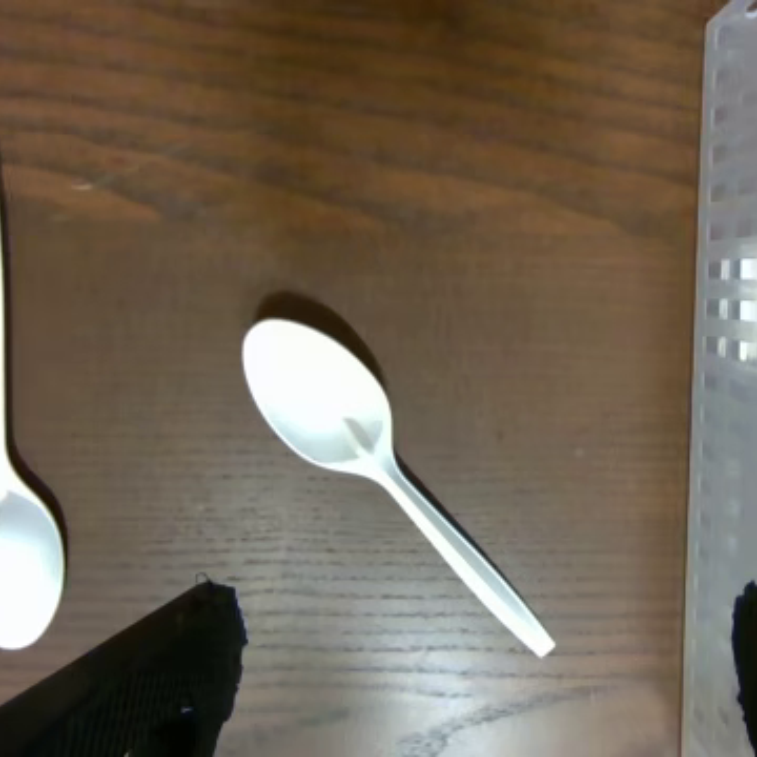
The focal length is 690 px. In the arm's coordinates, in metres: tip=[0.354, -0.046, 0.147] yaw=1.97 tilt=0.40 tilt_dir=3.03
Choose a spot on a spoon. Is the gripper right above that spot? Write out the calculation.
Spoon: pixel (318, 396)
Going straight down, the gripper lands at: (391, 427)
Gap right in the picture ~ -0.025 m
Gap up in the picture ~ 0.012 m
Picture right, in the arm's axes = (cos(yaw), sin(yaw)) = (cos(1.97), sin(1.97)) = (-0.389, 0.921)
Picture up, in the arm's axes = (-sin(yaw), cos(yaw)) = (-0.921, -0.389)
Move = gap right * picture right + gap up * picture up = -0.025 * (-0.389, 0.921) + 0.012 * (-0.921, -0.389) = (-0.001, -0.028) m
Target = tip + move = (0.354, -0.046) + (-0.001, -0.028) = (0.353, -0.074) m
Length of the move = sqrt((-0.001)**2 + (-0.028)**2) = 0.028 m
Lined up (within 0.02 m)? 0.028 >= 0.02, so no
